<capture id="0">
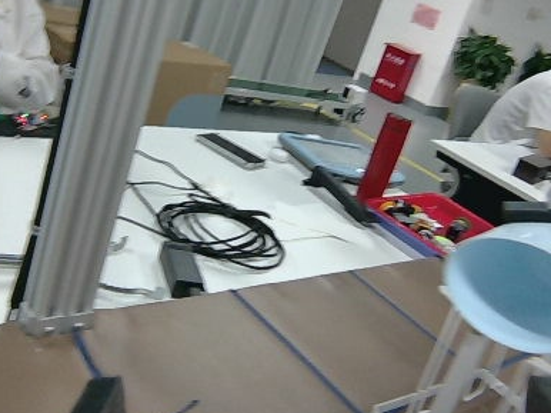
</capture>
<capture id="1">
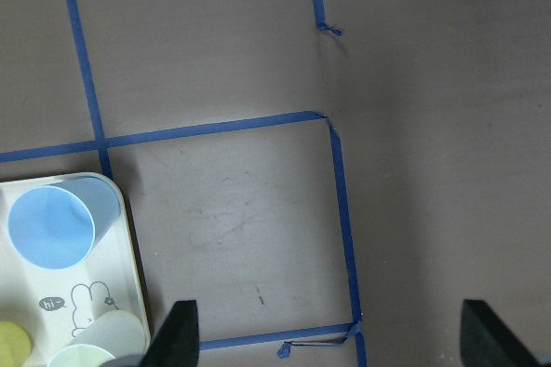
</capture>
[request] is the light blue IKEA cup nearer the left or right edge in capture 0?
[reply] right
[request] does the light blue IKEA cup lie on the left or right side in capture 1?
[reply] left
